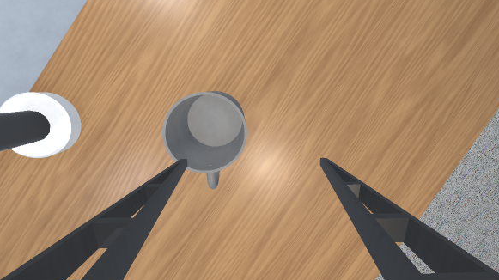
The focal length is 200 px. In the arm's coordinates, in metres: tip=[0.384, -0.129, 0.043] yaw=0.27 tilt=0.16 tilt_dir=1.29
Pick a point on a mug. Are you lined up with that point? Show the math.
Mug: at (205, 132)
Spot straight below the gripper: (246, 129)
Offset right in the picture ≈ -0.059 m
Offset up in the picture ≈ -0.023 m
Picture right, in the arm's axes = (cos(yaw), sin(yaw)) = (cos(0.27), sin(0.27)) = (0.964, 0.267)
Picture up, in the arm's axes = (-sin(yaw), cos(yaw)) = (-0.267, 0.964)
Move = offset right × picture right + offset up × picture up = -0.059 × (0.964, 0.267) + (-0.023) × (-0.267, 0.964) = (-0.051, -0.038) m
New position = tip + move = (0.384, -0.129) + (-0.051, -0.038) = (0.333, -0.167) m
Distance to move = √((-0.051)² + (-0.038)²) = 0.064 m
Lined up (within 0.02 m)? 0.064 ≥ 0.02, so no
